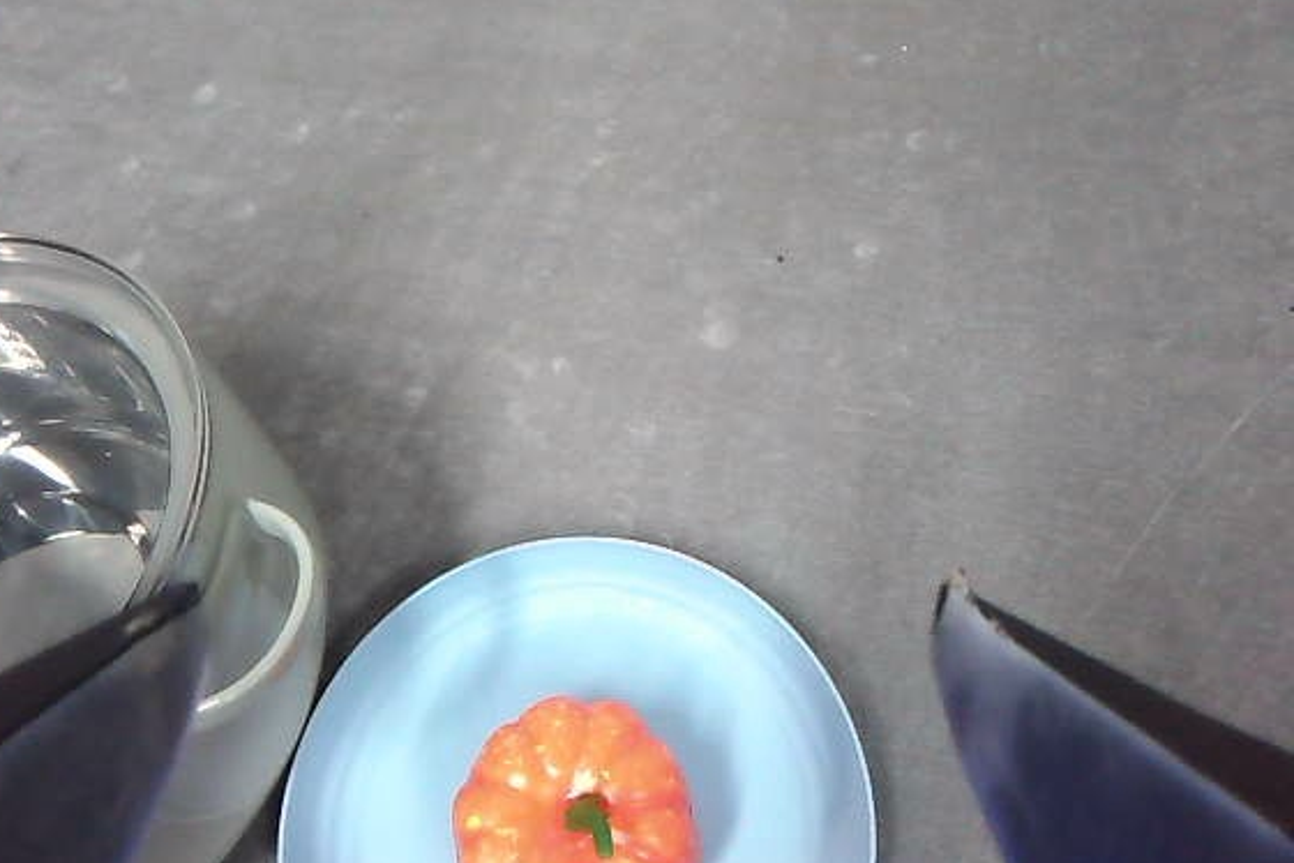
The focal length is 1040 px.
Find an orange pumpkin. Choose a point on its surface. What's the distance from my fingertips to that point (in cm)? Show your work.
Where the fingertips would meet: pixel (573, 610), depth ≈ 13.4 cm
Orange pumpkin: pixel (573, 792), depth ≈ 31.7 cm
Ahead = object depth - fingertip depth = 31.7 - 13.4 = 18.3 cm
Right of the fingertips ≈ 0.0 cm
Down from the fingertips ≈ 9.1 cm
Distance = √(ahead² + right² + down²) = √(18.3² + 0.0² + 9.1²) = 20.4 cm
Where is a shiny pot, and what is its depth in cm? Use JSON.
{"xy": [35, 458], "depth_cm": 43.3}
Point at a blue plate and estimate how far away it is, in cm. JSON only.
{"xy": [644, 626], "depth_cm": 40.2}
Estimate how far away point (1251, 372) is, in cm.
43.9
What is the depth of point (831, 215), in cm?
52.0
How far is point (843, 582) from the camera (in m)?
0.409
